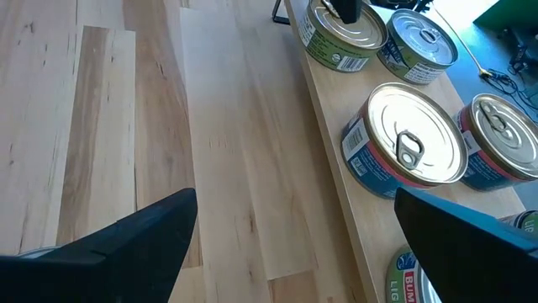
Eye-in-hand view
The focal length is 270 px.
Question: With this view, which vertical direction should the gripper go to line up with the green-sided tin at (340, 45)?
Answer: up

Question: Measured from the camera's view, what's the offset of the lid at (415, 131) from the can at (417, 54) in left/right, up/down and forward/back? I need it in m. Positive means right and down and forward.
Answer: -0.039, 0.083, -0.071

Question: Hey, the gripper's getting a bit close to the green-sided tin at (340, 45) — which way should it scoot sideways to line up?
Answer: right

